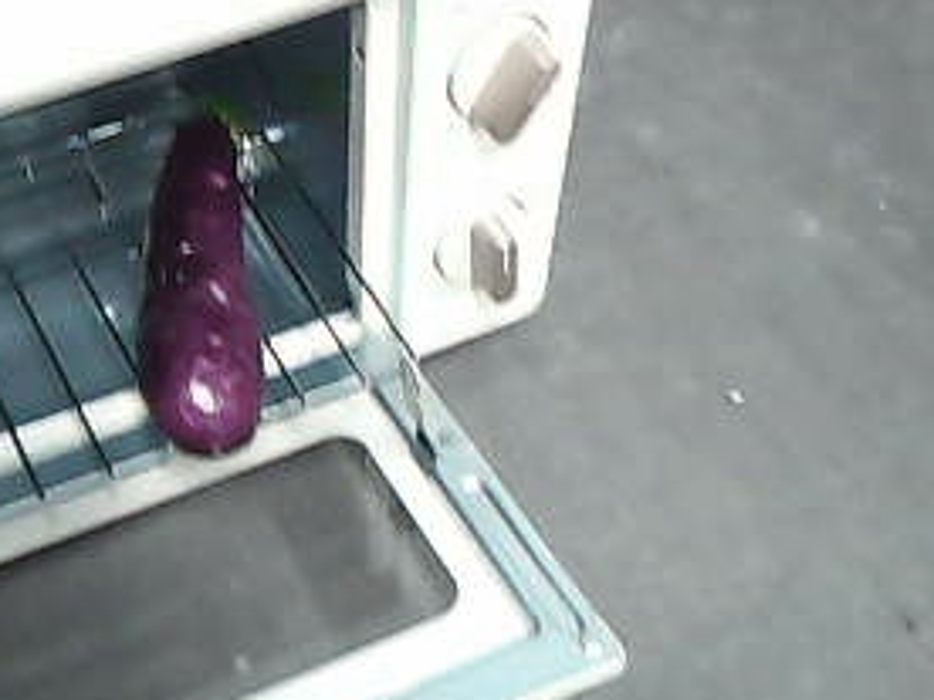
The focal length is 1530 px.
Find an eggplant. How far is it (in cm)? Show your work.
Location: (204, 380)
Opposite edges: (147, 285), (245, 285)
Size in the image = 245 - 147 = 98 px
True size ~ 3.3 cm
Distance from the camera = focal length * true size / size in the image = 1530 * 3.3 / 98 = 51.5 cm
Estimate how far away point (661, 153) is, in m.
0.69
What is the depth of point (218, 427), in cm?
48.9
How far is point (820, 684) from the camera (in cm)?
52.9
